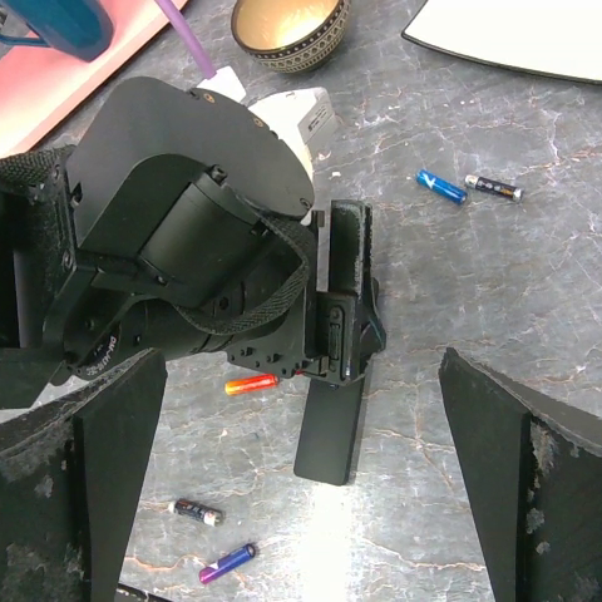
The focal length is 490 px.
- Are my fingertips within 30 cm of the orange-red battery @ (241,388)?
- yes
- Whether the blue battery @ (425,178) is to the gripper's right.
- yes
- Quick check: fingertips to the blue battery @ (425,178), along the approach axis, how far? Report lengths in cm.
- 23.1 cm
